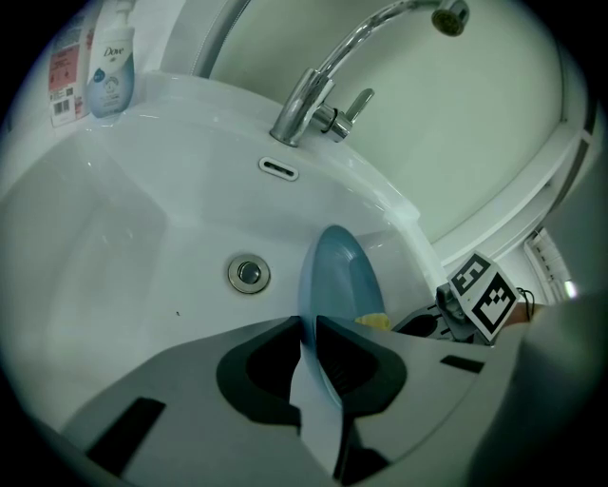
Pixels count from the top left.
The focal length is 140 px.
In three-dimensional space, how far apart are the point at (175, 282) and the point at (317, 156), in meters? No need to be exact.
Straight line: 0.28m.

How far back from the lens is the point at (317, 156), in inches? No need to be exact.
The depth is 9in.

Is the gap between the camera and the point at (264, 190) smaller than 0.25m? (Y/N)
Y.

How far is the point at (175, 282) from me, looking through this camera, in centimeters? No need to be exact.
14cm from the camera.

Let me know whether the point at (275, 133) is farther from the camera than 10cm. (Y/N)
Y.

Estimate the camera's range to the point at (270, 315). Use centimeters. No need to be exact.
Estimated at 19cm.

